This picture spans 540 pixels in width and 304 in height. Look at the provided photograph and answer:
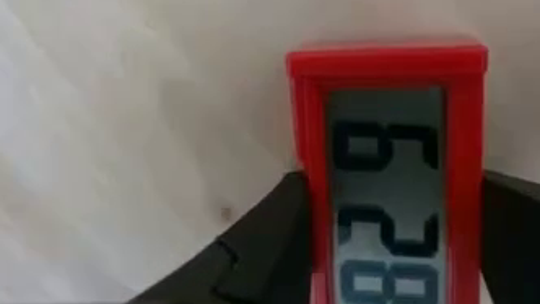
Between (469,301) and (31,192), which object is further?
(31,192)

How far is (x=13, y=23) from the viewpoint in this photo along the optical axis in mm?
110

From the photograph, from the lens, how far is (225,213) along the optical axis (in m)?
0.12

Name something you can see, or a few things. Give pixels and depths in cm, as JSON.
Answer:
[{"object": "small red digital clock", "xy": [389, 127], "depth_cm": 9.2}]

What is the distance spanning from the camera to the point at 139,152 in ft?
0.37

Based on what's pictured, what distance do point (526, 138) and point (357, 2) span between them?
44mm

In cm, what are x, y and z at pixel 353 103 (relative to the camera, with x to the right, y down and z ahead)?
(1.5, -0.9, 9.2)

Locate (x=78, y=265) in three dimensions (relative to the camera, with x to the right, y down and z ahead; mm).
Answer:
(-40, 24, 124)

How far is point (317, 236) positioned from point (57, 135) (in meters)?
0.06

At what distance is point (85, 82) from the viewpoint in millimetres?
111

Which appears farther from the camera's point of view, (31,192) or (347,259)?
(31,192)

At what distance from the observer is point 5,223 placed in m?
0.12

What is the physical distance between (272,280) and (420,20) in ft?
0.19

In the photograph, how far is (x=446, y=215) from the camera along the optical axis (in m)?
0.10

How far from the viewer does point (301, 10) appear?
101 millimetres

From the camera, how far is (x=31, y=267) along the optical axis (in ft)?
0.41

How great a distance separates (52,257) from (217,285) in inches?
2.84
